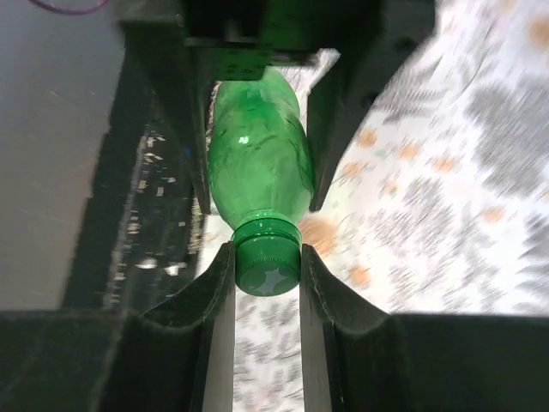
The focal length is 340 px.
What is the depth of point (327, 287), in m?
0.10
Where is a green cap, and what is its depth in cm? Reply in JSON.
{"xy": [268, 244], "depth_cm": 13.8}
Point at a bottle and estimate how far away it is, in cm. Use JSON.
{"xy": [260, 156], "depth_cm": 16.5}
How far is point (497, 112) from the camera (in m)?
0.33
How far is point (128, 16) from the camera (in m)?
0.10
